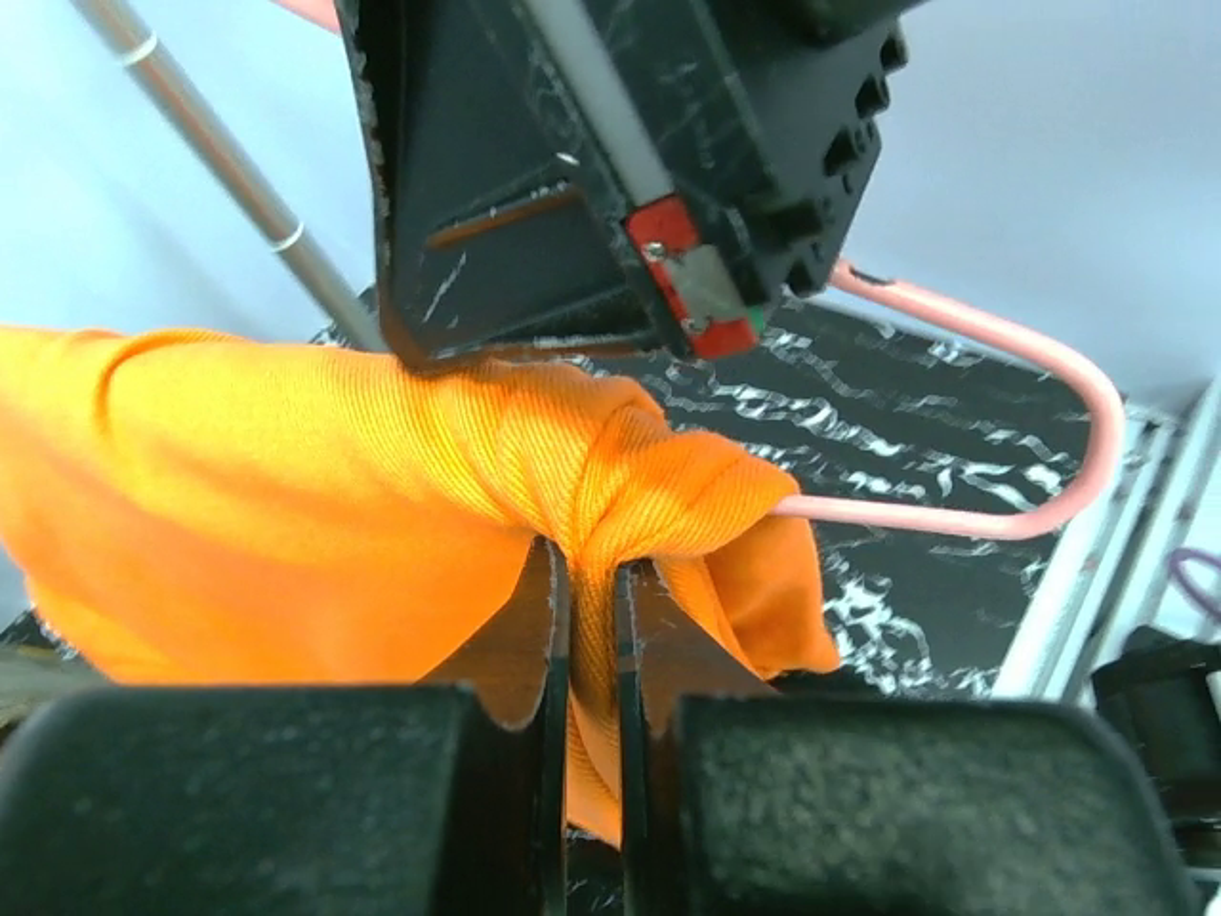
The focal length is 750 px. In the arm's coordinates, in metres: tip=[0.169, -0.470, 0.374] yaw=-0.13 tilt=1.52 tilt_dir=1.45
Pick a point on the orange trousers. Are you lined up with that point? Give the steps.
Orange trousers: at (285, 495)
Going straight down, the gripper lands at: (603, 561)
Gap right in the image ≈ -0.074 m
Gap up in the image ≈ 0.023 m
Image right, in the arm's axes = (cos(yaw), sin(yaw)) = (cos(-0.13), sin(-0.13)) = (0.992, -0.130)
Image up, in the arm's axes = (-sin(yaw), cos(yaw)) = (0.130, 0.992)
Move = gap right × image right + gap up × image up = -0.074 × (0.992, -0.130) + 0.023 × (0.130, 0.992) = (-0.070, 0.032) m
Target = tip + move = (0.169, -0.470) + (-0.070, 0.032) = (0.099, -0.438) m
Distance to move = √((-0.070)² + 0.032²) = 0.077 m
Lined up (within 0.02 m)? 0.077 ≥ 0.02, so no
